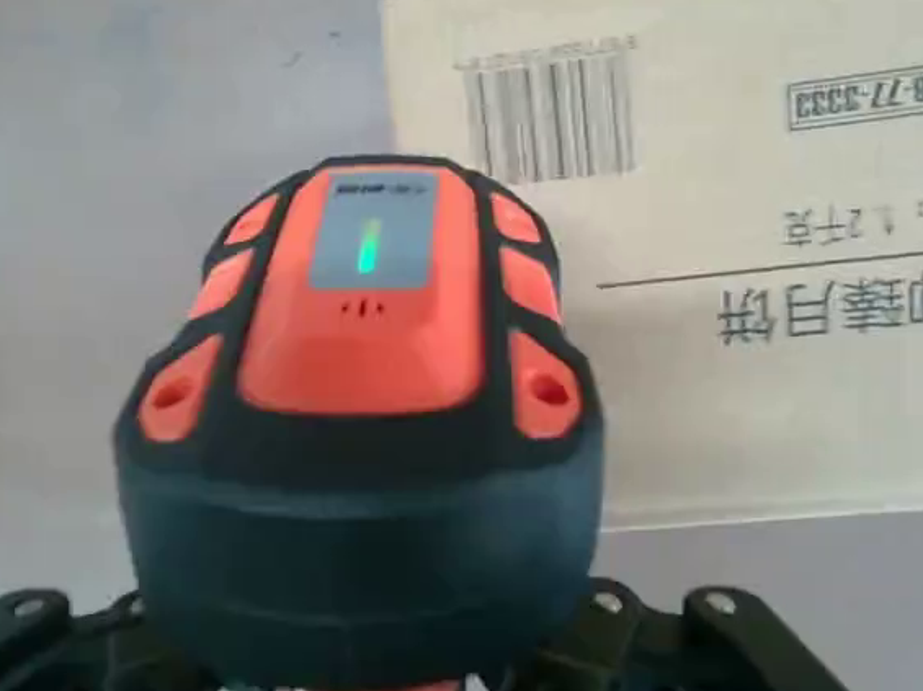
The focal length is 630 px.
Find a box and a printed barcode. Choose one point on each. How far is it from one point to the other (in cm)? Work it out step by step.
Box: at (721, 120), depth ≈ 20.6 cm
Printed barcode: at (551, 111), depth ≈ 21.2 cm
Difference in the image plane ≈ 5.5 cm
Depth difference = 21.2 - 20.6 = 0.6 cm
Total distance = √(difference in the image plane² + depth difference²) = √(5.5² + 0.6²) = 5.5 cm
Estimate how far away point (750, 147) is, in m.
0.207
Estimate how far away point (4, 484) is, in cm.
53.1
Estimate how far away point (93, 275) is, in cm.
49.0
